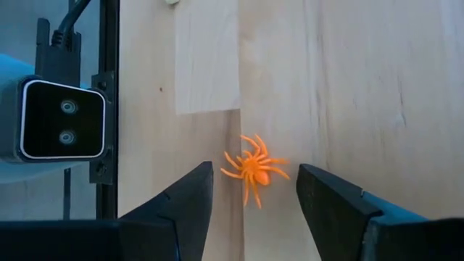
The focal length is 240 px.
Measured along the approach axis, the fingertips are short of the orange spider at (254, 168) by 1.0 centimetres.
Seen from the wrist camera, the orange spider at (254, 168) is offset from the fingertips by 0.2 centimetres to the left.
